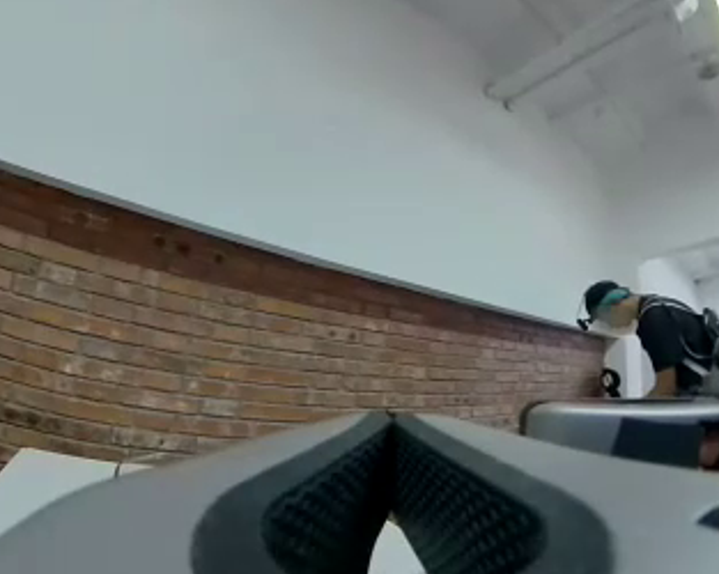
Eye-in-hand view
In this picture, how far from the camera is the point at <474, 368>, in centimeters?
169.9 cm.

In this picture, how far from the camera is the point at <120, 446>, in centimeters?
89.1 cm.

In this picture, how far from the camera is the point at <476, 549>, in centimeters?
6.7 cm.

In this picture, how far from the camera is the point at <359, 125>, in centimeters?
133.2 cm.

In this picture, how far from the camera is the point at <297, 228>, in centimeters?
113.3 cm.

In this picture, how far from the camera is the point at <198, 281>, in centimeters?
108.0 cm.

